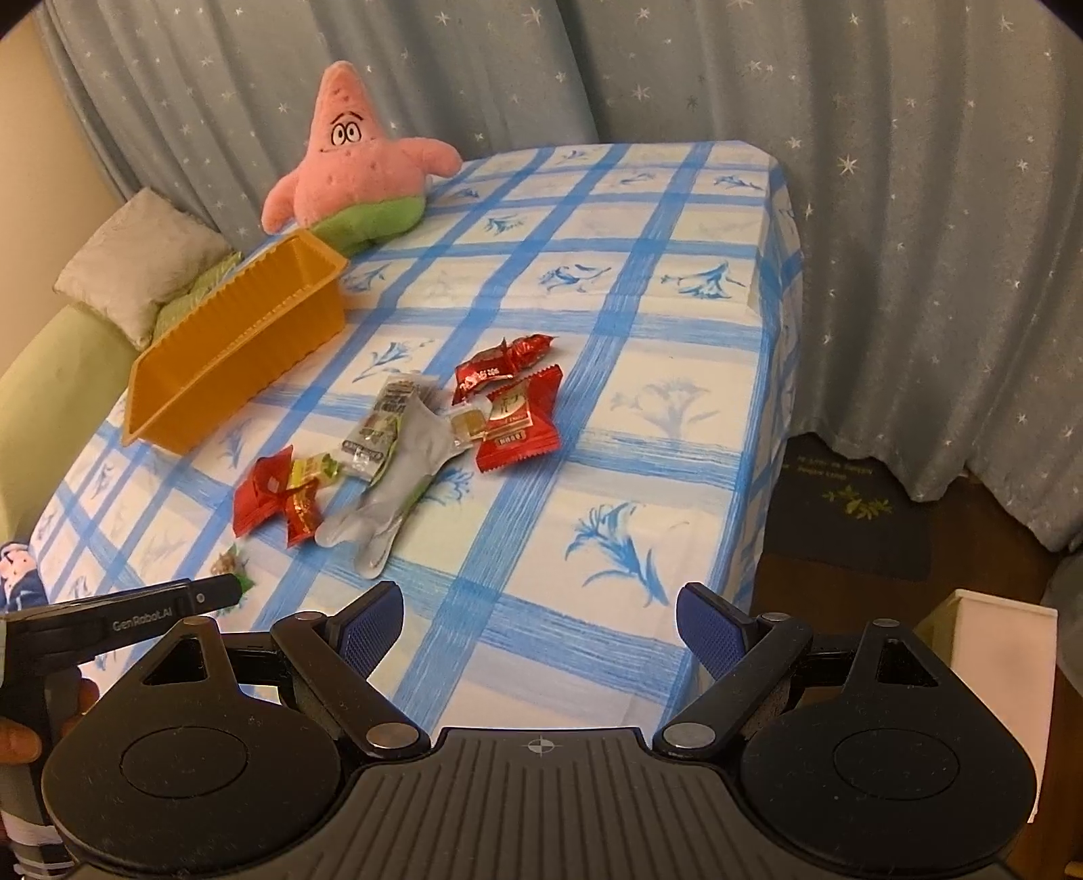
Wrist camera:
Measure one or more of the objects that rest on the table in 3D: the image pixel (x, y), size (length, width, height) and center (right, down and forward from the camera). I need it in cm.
1. red snack packet: [520, 426], [6.3, 4.7, 3.1], [-1.2, -1.4, 29.7] cm
2. clear plastic snack packet: [426, 439], [10.9, 3.6, 2.6], [-8.4, 2.6, 29.0] cm

